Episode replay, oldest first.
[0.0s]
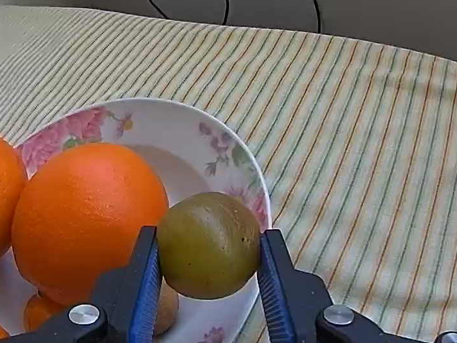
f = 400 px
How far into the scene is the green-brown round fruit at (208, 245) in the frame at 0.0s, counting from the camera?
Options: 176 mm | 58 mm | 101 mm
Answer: 101 mm
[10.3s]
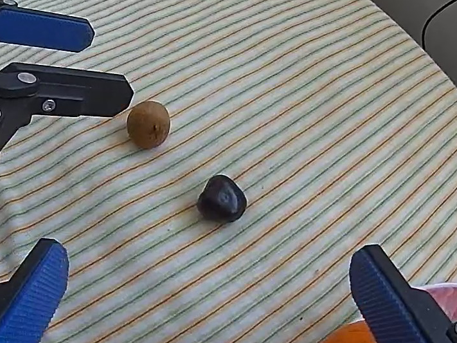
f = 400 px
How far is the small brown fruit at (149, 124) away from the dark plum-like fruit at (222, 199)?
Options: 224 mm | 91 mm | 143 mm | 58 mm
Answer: 58 mm
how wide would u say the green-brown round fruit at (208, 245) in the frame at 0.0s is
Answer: 29 mm
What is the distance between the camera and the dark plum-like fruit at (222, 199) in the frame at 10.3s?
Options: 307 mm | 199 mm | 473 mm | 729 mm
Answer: 199 mm
